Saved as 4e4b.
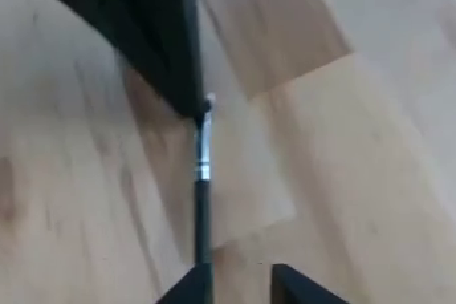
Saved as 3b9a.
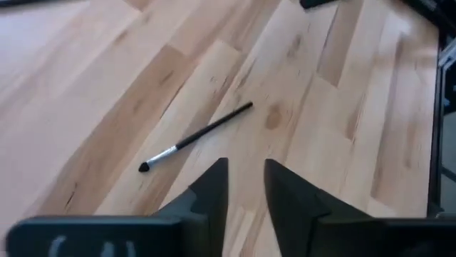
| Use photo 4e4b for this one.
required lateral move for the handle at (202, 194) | Left. |
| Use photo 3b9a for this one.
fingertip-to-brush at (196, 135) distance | 5.4 in. |
